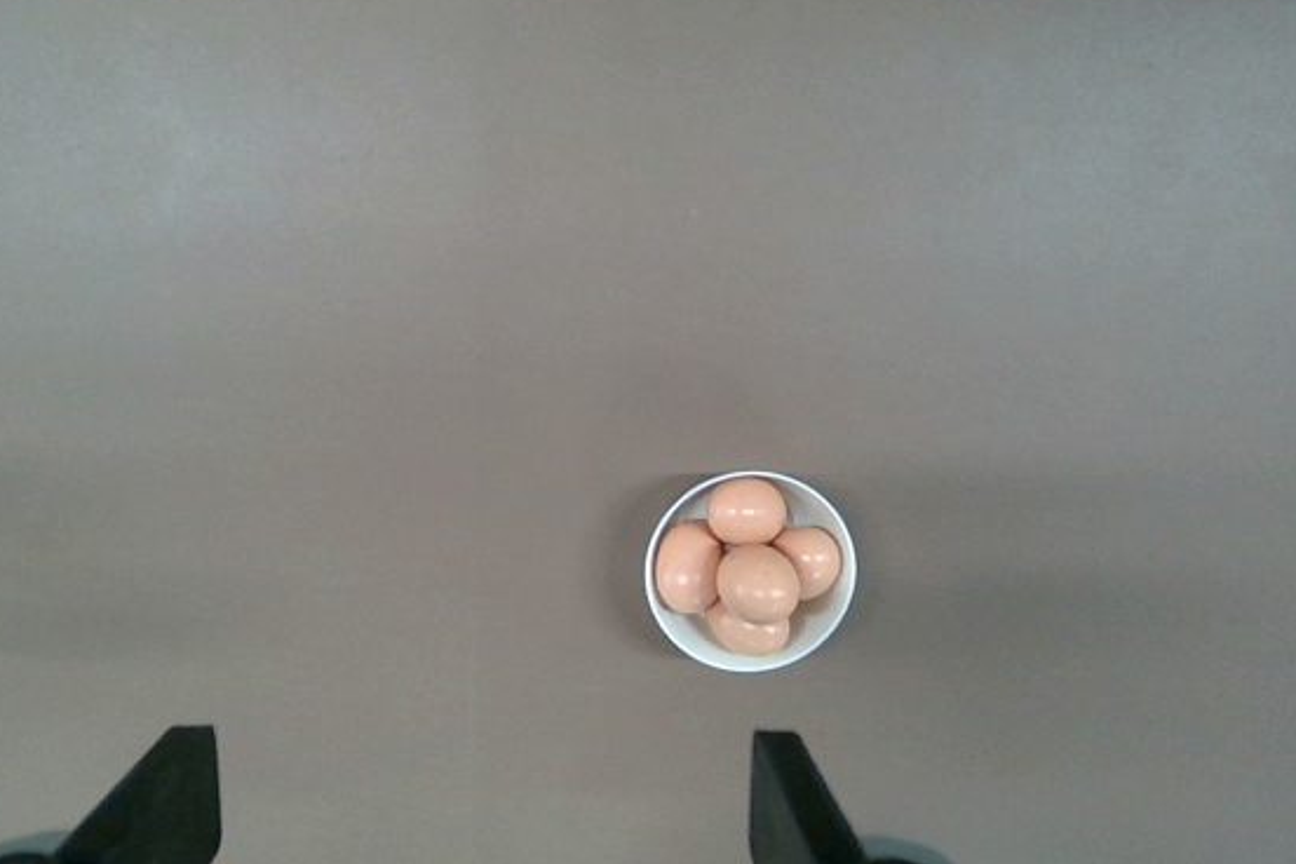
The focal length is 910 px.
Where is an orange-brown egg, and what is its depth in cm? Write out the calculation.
Pixel: (747, 508)
Edges: (707, 510), (785, 510)
Span in the image = 785 − 707 = 78 px
Actual span ≈ 4.4 cm
Depth = focal length × actual span ÷ span in the image = 910 × 4.4 ÷ 78 = 51.3 cm
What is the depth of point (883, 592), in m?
0.56
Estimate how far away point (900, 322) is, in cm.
53.2
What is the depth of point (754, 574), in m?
0.48
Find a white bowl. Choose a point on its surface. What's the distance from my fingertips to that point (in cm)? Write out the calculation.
Where the fingertips would meet: pixel (492, 750), depth ≈ 16.4 cm
White bowl: pixel (820, 613), depth ≈ 52.0 cm
Ahead = object depth − fingertip depth = 52.0 − 16.4 = 35.6 cm
Right of the fingertips ≈ 16.4 cm
Down from the fingertips ≈ 5.2 cm
Total distance = √(ahead² + right² + down²) = √(35.6² + 16.4² + 5.2²) = 39.5 cm
